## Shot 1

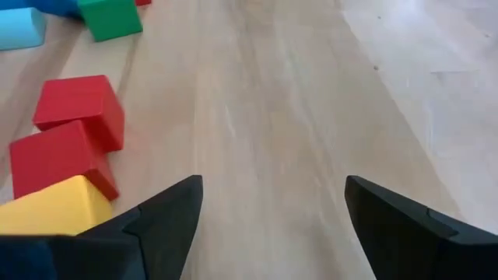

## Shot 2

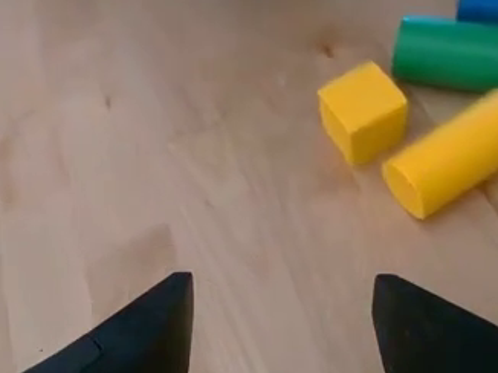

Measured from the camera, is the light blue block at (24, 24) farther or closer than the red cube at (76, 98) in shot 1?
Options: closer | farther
farther
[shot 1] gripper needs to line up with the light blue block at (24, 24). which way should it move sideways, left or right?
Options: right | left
left
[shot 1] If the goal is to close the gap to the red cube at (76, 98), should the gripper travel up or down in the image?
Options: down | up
up
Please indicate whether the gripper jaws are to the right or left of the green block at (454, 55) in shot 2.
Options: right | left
left
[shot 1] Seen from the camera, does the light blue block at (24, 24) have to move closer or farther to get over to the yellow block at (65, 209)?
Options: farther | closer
closer
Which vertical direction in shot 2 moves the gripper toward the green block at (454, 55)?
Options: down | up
up
